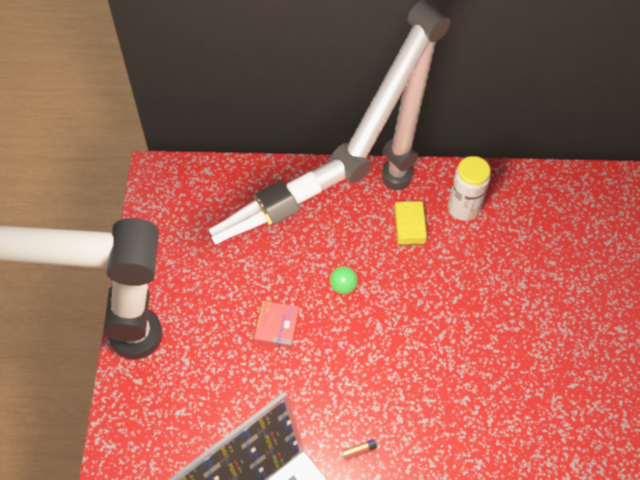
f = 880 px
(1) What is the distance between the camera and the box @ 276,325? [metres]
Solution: Roughly 1.74 m from the viewpoint.
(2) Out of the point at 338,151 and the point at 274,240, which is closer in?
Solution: The point at 338,151 is closer.
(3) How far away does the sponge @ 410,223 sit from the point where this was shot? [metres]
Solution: Roughly 1.86 m from the viewpoint.
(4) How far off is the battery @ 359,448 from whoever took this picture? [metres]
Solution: Close to 1.63 m.
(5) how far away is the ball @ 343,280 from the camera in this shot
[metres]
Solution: Estimated at 1.77 m.
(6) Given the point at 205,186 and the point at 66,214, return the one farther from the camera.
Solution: The point at 66,214, by depth.
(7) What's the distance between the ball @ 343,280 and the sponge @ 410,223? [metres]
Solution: ~0.21 m
